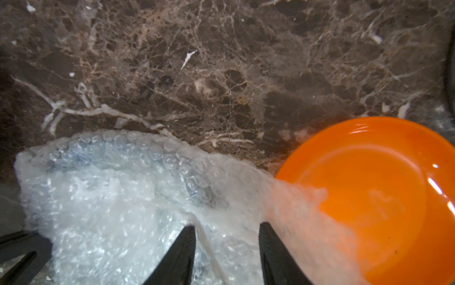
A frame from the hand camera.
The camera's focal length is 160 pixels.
To point right at the orange plate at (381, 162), I need to shift 119 mm to the right and 19 mm up.
With respect to the gripper tips, the lateral displacement of the bubble wrap sheet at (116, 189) is 95 mm to the left.
